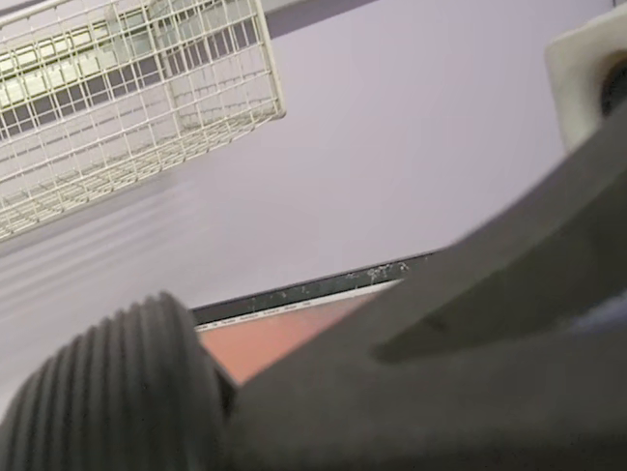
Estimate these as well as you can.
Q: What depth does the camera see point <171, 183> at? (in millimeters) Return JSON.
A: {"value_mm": 493}
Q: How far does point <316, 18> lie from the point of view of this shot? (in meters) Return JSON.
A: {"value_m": 0.544}
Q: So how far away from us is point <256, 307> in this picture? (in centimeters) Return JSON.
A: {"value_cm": 46.3}
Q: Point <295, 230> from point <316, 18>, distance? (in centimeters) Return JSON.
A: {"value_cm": 15.2}
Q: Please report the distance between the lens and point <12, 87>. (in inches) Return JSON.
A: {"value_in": 15.9}
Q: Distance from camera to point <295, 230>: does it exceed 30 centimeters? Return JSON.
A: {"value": true}
